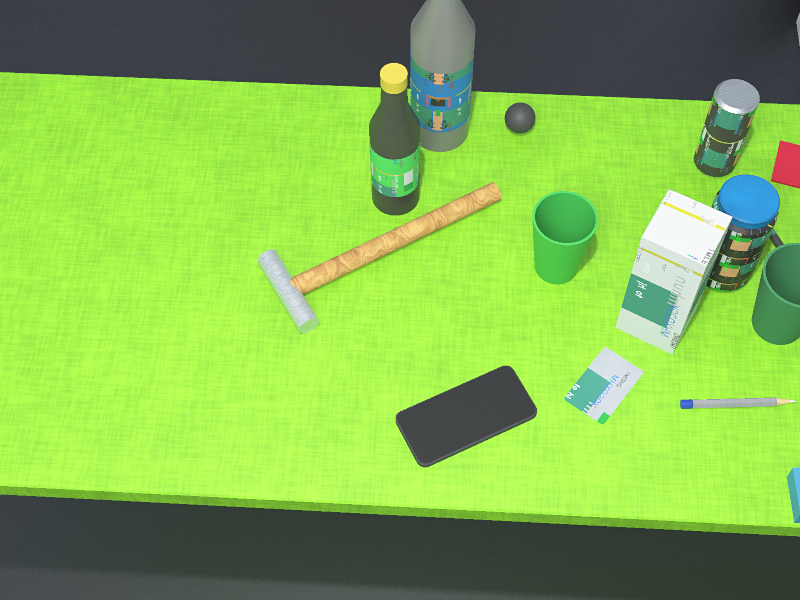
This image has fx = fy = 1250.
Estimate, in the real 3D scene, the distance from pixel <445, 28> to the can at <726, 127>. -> 0.36 metres
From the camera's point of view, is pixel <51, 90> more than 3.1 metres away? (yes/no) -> No
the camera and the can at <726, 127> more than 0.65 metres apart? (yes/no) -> Yes
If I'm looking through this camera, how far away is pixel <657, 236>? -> 1.30 metres
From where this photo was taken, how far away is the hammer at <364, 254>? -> 1.49 metres
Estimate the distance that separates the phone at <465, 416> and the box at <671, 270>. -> 0.28 metres
